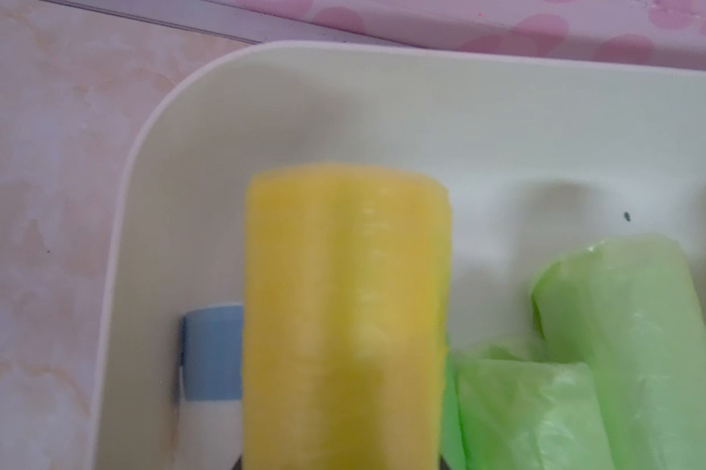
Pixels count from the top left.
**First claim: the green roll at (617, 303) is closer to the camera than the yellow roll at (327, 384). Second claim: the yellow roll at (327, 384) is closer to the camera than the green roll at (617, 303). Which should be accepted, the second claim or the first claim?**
the second claim

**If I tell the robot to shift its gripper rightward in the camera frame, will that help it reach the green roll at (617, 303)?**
yes

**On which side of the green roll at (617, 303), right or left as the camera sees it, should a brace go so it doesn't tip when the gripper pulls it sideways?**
left

